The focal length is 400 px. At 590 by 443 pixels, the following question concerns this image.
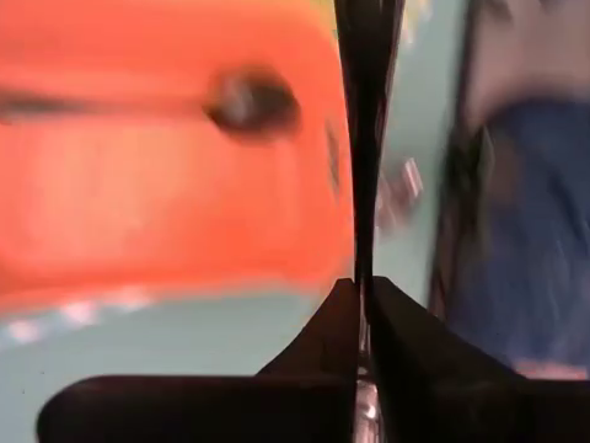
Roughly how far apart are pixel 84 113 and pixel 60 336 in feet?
0.441

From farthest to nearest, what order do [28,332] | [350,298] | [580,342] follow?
[580,342], [28,332], [350,298]

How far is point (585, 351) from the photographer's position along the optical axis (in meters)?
0.406

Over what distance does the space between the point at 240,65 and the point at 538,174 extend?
0.925ft

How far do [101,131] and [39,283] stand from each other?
0.097 metres

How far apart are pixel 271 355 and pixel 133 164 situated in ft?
0.515

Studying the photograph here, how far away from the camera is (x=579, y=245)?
0.370 metres

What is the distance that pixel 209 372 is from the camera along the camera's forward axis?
272 millimetres

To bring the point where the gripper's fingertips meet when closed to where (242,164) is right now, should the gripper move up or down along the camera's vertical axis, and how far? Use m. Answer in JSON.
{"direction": "up", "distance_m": 0.059}

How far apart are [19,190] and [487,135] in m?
0.340

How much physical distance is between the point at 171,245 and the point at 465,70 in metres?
0.268

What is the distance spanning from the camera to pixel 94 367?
25.3 cm

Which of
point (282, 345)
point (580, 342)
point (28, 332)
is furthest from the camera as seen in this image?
point (580, 342)

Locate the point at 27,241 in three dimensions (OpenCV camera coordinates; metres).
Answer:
(-0.155, 0.012, 0.241)

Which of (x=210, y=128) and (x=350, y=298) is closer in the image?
(x=350, y=298)

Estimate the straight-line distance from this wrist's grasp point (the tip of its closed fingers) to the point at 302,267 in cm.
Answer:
16.6

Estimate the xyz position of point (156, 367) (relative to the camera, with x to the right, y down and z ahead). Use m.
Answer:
(-0.089, 0.095, 0.263)

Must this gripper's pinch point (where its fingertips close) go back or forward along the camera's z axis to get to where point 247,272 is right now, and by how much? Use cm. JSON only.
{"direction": "forward", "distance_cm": 16.6}

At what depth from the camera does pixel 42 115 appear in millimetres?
240

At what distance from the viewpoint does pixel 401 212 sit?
30.7cm

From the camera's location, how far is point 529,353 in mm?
391

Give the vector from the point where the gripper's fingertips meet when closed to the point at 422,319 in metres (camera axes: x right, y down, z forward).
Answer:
(0.007, -0.001, -0.031)

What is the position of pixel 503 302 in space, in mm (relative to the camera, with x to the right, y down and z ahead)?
(197, 76, 361)

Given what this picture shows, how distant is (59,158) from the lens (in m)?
0.243

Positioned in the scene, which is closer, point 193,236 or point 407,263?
point 193,236

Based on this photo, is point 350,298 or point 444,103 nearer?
point 350,298

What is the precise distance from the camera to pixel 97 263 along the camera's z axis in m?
0.251
